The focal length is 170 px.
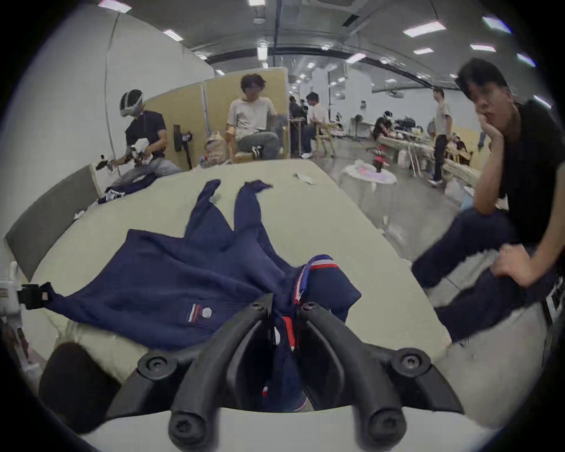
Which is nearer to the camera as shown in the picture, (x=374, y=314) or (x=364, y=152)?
(x=374, y=314)

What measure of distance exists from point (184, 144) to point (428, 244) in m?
2.661

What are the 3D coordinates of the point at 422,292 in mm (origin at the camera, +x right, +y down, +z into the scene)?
(269, 128, 232)

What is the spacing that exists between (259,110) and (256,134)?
1.228 ft

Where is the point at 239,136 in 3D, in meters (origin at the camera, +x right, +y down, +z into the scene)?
(-0.420, -0.884, 1.471)

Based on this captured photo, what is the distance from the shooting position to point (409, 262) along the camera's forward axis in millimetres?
875

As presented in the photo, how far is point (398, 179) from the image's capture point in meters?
2.132

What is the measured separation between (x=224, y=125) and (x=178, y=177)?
1185mm

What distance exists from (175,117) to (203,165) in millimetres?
827

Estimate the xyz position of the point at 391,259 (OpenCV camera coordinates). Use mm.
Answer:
(237, 72, 311)

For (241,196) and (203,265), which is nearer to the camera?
(203,265)

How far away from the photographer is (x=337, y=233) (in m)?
0.393

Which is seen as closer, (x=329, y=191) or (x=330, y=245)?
(x=330, y=245)

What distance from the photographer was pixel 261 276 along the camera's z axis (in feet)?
0.877

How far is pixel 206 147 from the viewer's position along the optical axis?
5.575 feet

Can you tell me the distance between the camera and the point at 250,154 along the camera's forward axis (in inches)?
56.94

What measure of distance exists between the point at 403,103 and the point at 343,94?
10.935ft

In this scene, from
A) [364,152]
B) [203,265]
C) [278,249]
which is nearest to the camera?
[203,265]

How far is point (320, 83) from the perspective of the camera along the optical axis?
5233 mm

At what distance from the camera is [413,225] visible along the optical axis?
3.915ft

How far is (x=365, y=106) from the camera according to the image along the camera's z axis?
5.706 meters

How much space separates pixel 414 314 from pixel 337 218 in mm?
307

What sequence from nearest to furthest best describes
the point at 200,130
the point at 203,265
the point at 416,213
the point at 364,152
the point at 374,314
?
the point at 374,314, the point at 203,265, the point at 416,213, the point at 200,130, the point at 364,152
